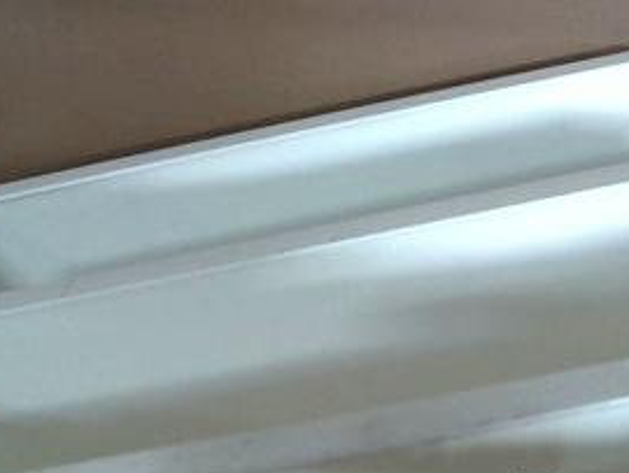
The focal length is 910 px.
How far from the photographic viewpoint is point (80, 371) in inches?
9.49

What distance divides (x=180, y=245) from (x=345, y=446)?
0.152 metres

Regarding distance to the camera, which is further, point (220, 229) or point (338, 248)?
point (220, 229)

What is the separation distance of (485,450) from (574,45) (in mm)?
172

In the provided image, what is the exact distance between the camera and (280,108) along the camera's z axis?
30.3 cm

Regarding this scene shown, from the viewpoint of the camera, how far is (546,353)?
23.5 cm

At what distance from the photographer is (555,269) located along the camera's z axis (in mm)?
226

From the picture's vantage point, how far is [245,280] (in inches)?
9.00

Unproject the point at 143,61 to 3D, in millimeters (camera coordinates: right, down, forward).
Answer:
(-57, -58, 294)

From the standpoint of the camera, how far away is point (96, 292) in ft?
0.764

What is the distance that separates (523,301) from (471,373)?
2.4cm

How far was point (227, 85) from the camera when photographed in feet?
0.979

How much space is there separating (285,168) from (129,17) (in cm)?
7.1

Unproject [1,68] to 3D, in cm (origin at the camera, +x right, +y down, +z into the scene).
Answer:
(-10.4, -5.6, 29.4)

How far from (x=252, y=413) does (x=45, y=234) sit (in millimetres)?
108

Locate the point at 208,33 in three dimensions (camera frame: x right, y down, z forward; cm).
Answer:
(-3.5, -6.6, 29.0)

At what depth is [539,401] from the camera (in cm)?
16.7

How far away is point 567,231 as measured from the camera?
8.73 inches

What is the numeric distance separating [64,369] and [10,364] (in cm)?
1.4
